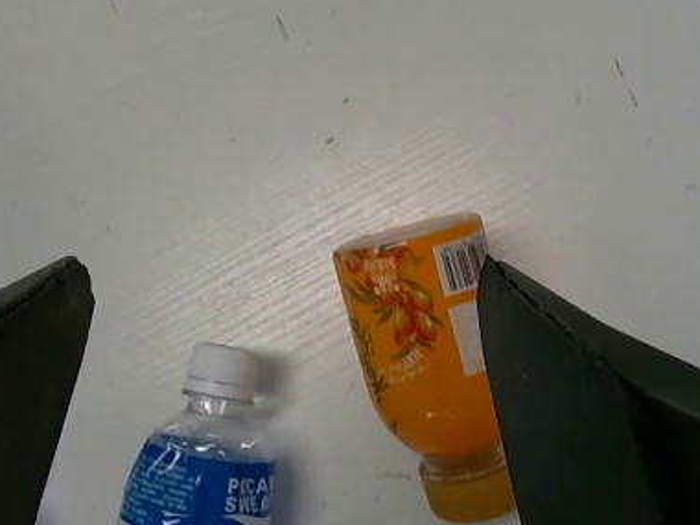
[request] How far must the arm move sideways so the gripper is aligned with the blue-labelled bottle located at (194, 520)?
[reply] 4.0 cm left
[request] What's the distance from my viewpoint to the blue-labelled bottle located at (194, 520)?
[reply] 28.0 cm
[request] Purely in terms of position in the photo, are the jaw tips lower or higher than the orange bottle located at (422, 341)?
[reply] higher
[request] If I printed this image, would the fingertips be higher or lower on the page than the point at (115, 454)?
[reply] higher
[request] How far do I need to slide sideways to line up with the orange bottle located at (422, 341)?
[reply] 4.6 cm right
